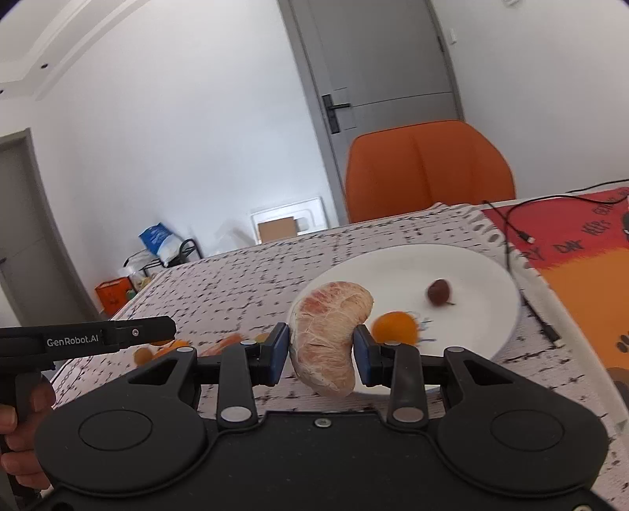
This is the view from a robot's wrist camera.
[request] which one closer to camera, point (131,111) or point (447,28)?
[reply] point (447,28)
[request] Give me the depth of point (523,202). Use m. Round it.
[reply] 0.4
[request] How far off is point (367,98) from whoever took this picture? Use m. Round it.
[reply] 1.5
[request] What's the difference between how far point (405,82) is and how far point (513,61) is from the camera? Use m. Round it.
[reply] 0.7
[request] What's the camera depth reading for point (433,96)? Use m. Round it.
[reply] 1.4
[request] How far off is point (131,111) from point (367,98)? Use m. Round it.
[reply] 1.6
